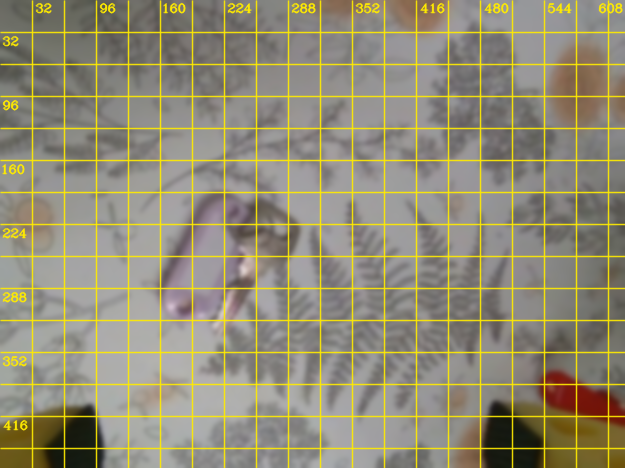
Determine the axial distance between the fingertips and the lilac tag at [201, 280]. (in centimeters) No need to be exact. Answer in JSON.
{"estimate_cm": 10}
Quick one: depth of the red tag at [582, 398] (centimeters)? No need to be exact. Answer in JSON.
{"estimate_cm": 28}
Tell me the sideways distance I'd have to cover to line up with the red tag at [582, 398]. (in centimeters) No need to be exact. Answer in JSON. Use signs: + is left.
{"left_cm": -16}
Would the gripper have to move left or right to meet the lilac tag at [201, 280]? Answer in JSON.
{"estimate": "left"}
